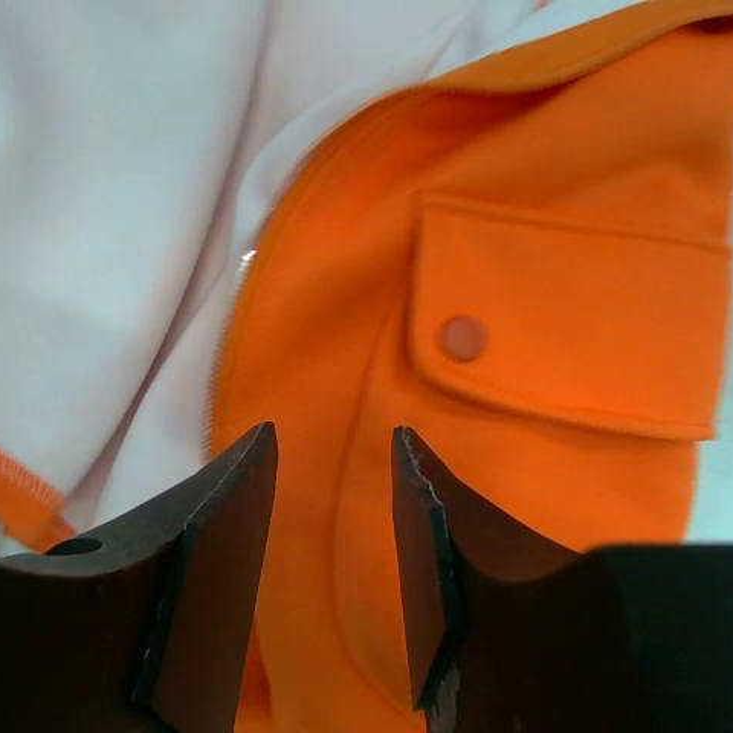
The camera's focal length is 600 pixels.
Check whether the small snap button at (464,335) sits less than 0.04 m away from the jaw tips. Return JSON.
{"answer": false}
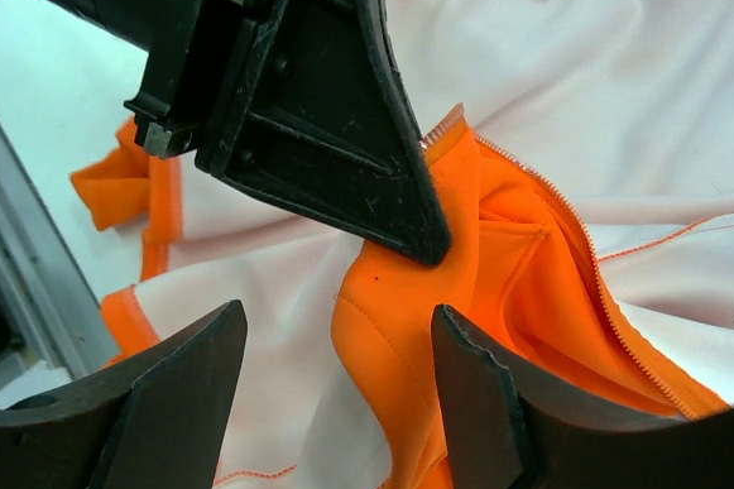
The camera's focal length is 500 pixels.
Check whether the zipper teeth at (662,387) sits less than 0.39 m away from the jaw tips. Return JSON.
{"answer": true}
